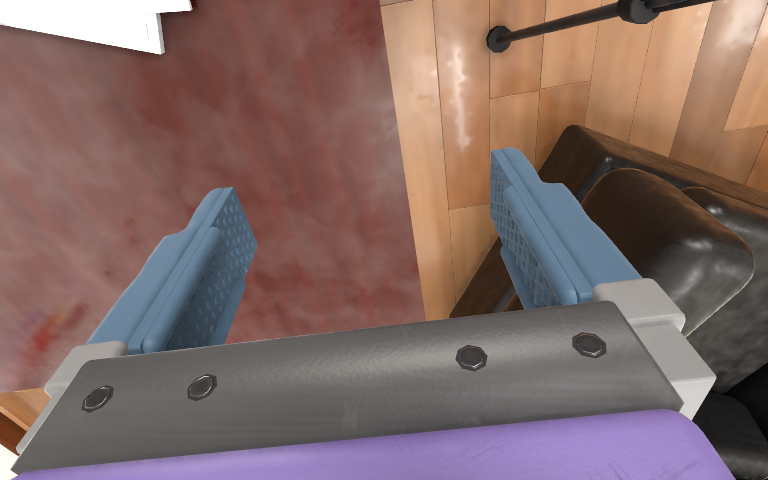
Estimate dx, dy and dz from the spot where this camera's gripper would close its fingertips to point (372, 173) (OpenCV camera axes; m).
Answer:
(-0.005, -0.055, 0.262)

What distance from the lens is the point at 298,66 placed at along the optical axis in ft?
1.152

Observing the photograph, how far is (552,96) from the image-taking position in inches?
44.24

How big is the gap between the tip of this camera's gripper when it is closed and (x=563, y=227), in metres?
0.076

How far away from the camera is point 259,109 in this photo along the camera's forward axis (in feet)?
1.221

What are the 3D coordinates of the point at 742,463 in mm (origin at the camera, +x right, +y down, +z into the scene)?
(944, 588, 1036)

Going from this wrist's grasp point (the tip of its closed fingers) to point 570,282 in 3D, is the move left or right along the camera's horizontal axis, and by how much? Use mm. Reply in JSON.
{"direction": "right", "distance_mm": 47}

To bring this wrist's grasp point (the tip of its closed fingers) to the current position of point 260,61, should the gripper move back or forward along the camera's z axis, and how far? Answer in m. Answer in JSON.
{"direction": "forward", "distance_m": 0.195}

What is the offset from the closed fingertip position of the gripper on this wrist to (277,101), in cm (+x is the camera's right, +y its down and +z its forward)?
(-9.3, -11.4, 21.6)

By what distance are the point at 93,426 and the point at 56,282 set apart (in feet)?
1.850

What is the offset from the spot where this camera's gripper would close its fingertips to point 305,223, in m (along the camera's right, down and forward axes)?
(-0.083, -0.004, 0.296)

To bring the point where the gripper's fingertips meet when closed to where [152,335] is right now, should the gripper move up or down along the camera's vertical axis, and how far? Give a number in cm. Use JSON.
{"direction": "down", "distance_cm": 3.7}

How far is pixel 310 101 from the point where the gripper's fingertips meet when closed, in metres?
0.253

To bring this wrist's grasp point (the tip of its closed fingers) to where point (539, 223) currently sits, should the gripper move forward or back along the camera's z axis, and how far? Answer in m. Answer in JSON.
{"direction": "back", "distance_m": 0.050}

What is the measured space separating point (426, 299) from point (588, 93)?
903mm

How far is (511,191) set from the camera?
11.8 centimetres

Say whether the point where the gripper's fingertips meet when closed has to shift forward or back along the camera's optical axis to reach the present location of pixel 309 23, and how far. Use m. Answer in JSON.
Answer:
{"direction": "forward", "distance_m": 0.179}

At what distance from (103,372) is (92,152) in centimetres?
41.9

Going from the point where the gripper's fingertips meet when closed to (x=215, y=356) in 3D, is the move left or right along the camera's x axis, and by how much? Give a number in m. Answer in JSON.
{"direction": "left", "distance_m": 0.022}

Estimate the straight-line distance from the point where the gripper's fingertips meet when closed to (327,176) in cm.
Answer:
27.3
